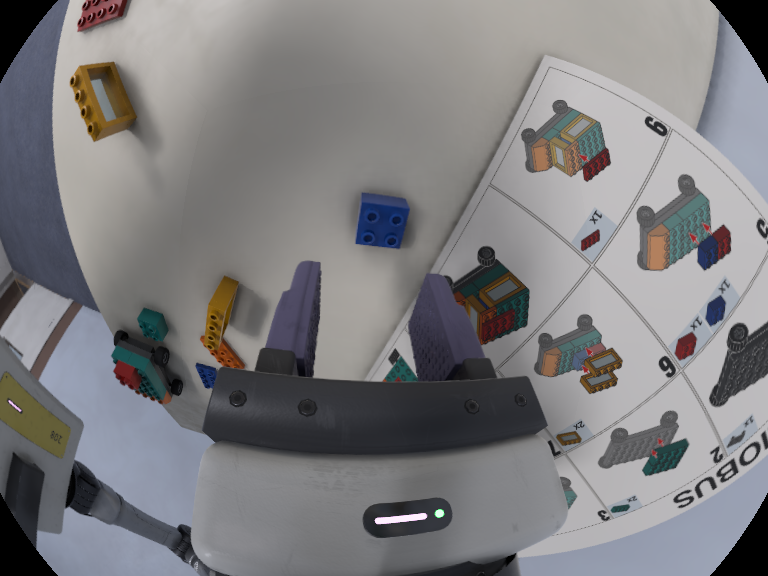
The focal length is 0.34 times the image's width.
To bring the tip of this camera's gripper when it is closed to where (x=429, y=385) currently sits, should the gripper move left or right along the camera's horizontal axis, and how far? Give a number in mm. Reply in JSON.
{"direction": "right", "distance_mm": 20}

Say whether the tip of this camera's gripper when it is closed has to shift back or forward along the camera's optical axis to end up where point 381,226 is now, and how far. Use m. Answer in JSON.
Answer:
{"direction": "forward", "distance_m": 0.040}

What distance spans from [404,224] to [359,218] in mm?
30

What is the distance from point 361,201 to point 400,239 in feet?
0.126

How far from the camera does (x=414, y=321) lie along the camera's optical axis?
5.26 inches

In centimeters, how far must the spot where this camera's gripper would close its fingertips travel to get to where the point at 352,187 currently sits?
8.4

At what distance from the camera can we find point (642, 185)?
0.084 m

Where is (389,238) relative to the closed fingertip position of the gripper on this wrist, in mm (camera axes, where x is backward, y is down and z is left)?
(-45, -38, -11)

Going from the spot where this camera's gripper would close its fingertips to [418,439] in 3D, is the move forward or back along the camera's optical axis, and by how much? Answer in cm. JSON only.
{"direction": "back", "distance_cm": 7.6}

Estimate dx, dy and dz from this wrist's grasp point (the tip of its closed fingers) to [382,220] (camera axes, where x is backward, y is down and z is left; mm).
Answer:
(-37, -49, -7)

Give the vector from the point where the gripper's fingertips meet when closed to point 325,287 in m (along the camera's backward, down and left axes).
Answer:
(-0.095, -0.005, 0.044)

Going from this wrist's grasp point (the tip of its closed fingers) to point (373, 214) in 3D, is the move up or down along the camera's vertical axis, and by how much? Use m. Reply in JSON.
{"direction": "up", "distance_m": 0.052}

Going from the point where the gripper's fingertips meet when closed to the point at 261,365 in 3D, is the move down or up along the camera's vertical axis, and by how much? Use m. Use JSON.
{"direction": "down", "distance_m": 0.018}

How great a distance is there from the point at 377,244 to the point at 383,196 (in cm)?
3.4

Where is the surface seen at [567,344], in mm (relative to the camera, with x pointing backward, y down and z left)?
(-133, 35, -114)

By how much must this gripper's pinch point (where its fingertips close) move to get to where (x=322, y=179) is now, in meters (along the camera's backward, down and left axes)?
(-0.033, -0.078, 0.034)

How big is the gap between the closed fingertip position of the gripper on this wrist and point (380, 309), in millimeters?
118

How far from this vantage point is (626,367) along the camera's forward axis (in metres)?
0.102

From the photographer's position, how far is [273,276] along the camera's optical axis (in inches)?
8.38

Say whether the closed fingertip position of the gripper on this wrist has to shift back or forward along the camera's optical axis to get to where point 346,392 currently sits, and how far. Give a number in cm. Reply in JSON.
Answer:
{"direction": "back", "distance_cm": 6.9}
